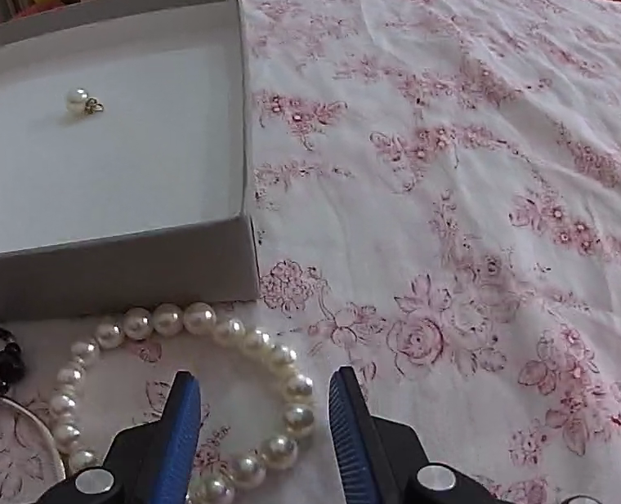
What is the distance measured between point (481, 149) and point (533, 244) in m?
0.053

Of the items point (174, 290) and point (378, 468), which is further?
point (174, 290)

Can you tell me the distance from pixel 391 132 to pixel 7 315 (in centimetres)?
16.3

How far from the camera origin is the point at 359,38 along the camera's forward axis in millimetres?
269

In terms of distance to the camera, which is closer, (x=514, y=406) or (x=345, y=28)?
(x=514, y=406)

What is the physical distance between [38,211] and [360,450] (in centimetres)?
15.7

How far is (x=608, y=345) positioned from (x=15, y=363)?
0.595ft

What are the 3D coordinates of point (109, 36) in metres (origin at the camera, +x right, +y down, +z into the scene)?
(-0.118, -0.130, 0.264)

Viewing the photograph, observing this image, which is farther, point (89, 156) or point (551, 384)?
point (89, 156)

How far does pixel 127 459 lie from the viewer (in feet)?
0.271

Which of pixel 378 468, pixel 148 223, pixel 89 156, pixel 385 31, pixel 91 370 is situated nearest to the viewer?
pixel 378 468

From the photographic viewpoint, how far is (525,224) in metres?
0.171

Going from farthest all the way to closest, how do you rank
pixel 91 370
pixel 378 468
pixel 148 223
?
1. pixel 148 223
2. pixel 91 370
3. pixel 378 468

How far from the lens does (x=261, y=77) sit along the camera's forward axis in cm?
24.1

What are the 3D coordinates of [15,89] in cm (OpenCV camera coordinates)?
(-17.0, -9.7, 24.8)

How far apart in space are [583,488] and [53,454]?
5.62 inches

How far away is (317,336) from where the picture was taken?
0.470 ft

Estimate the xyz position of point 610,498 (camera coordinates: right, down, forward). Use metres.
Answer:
(0.082, 0.064, 0.105)

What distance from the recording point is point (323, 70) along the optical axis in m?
0.243

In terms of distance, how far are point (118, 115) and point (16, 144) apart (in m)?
0.054

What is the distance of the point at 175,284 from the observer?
139 millimetres

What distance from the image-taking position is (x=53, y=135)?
0.702 feet

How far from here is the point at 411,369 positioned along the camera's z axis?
136 millimetres
